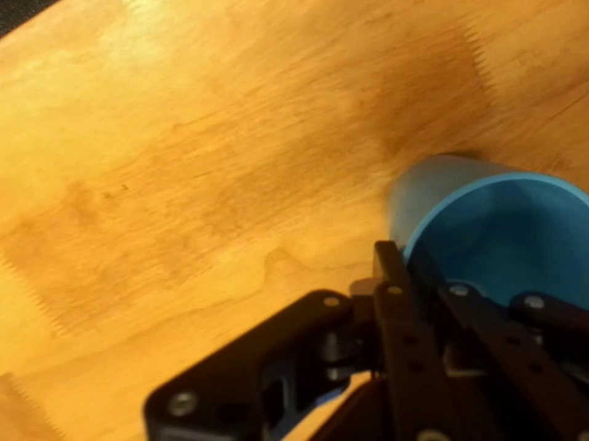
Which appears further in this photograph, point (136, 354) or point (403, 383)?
point (136, 354)

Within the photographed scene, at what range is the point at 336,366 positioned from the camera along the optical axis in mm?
122

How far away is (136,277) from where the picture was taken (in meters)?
0.259

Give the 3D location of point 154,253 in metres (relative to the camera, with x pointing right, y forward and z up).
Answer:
(-0.077, 0.253, -0.018)

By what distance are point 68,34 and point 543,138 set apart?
236mm

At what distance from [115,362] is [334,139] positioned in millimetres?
189

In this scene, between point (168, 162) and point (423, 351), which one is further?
point (168, 162)

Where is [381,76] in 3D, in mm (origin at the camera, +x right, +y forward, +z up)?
(42, 216, 70)

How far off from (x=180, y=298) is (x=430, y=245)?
0.145 metres

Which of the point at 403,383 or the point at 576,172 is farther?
the point at 576,172

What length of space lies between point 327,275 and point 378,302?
13.3cm

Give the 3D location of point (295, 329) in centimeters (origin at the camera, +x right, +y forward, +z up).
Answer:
(0.0, 10.7, -2.6)

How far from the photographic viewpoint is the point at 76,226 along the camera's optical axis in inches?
9.86

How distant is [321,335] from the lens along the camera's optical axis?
11.1cm

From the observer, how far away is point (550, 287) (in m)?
0.182

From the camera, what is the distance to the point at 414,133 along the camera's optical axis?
0.224m

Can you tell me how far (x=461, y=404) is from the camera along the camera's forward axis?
84 millimetres

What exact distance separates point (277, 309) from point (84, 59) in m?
0.163

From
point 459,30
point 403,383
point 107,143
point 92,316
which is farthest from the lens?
point 92,316

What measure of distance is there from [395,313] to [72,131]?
7.68 inches

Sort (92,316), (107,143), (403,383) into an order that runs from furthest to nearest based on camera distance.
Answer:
(92,316)
(107,143)
(403,383)

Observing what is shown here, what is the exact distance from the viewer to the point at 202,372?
0.094m

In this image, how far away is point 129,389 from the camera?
0.935ft
